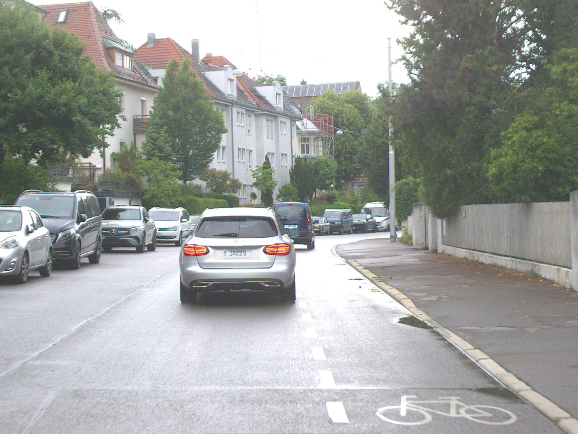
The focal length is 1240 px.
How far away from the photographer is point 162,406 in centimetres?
959

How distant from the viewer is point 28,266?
23865 millimetres

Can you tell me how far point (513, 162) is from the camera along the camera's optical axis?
2173 centimetres

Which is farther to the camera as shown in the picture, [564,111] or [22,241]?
[22,241]

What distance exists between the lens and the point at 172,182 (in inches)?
2901

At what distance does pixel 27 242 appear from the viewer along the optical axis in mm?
24043

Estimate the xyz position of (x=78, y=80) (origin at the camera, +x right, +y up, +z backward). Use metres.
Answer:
(-7.59, 4.87, -44.50)

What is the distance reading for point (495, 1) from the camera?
74.5 feet

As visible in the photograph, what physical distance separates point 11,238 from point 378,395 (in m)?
15.3

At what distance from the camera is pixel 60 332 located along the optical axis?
14.9 meters

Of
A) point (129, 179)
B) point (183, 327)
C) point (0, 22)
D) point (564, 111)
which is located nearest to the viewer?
point (183, 327)

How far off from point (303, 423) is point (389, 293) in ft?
42.4

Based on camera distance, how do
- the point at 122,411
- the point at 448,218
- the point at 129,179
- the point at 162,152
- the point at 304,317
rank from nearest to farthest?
the point at 122,411 < the point at 304,317 < the point at 448,218 < the point at 129,179 < the point at 162,152

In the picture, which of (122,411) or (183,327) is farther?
(183,327)

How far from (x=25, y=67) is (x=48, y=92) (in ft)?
4.62

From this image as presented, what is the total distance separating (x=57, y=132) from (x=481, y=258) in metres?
19.9

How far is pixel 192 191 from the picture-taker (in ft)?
252

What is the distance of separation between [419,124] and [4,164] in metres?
27.6

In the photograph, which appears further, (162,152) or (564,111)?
(162,152)

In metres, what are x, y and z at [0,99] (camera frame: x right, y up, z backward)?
(-9.92, 4.02, -42.51)

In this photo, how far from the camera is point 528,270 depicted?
2255cm

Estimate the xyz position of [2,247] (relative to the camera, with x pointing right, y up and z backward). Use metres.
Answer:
(-5.52, -0.58, -23.80)

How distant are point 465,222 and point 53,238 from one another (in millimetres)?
10233
